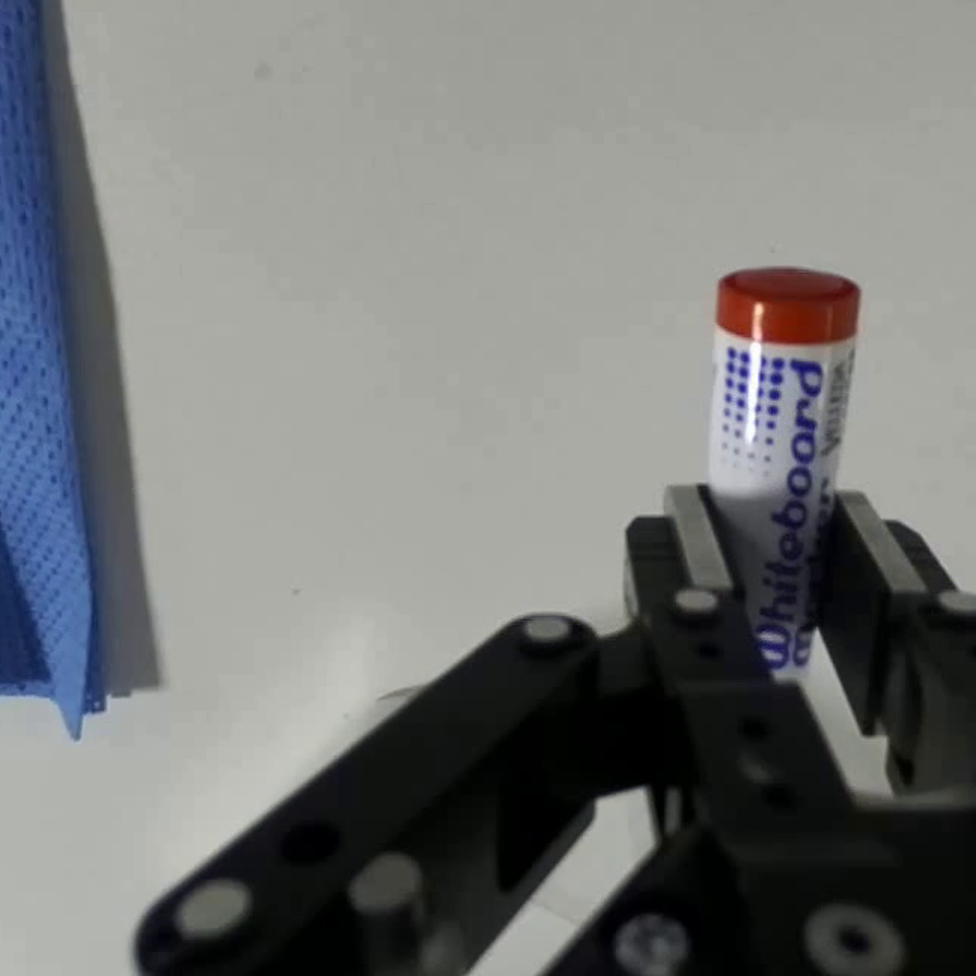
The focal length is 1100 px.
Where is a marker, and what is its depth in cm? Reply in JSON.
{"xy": [783, 308], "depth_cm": 14.5}
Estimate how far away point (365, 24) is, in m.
0.200
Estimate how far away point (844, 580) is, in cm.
15.5
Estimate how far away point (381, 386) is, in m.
0.239
